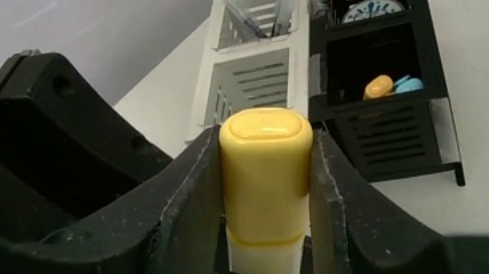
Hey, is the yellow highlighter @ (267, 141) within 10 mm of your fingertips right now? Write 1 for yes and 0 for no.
0
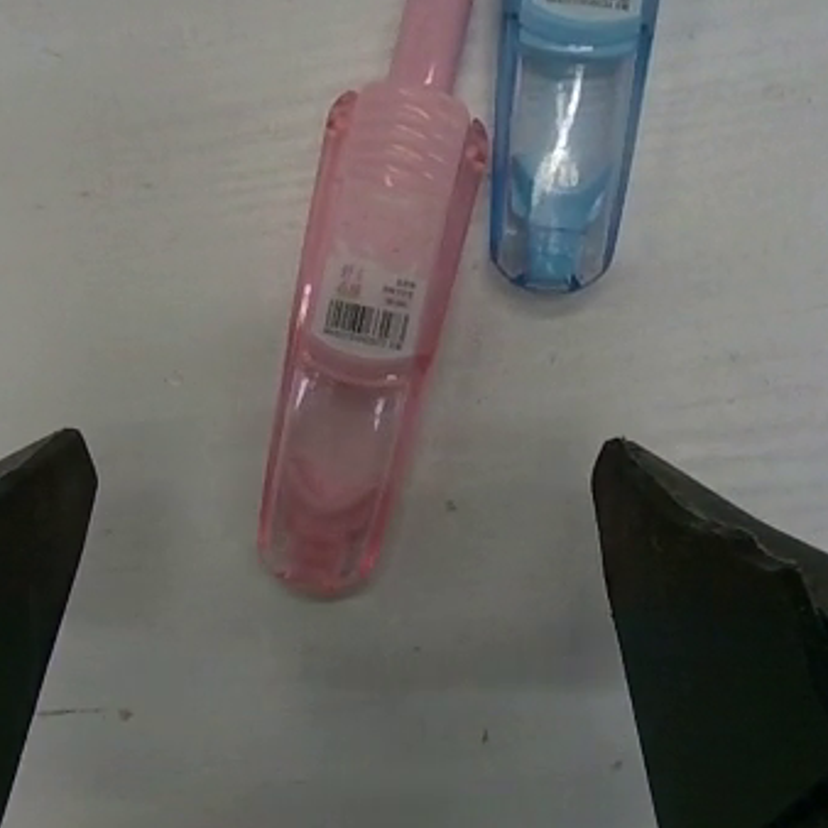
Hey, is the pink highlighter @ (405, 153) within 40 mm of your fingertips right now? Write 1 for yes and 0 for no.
0
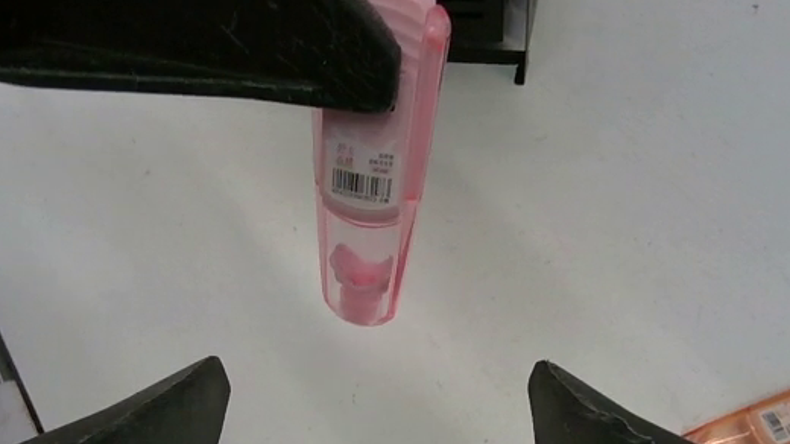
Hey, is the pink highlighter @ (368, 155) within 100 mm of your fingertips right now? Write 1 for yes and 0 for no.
1
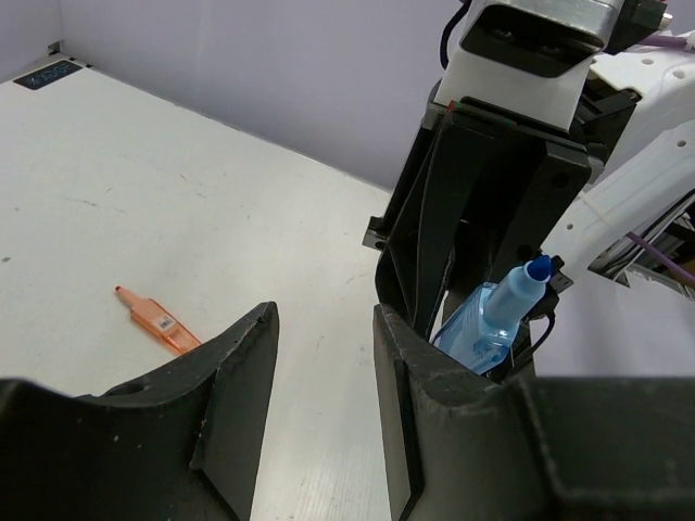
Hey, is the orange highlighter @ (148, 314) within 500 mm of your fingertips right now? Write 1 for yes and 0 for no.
1
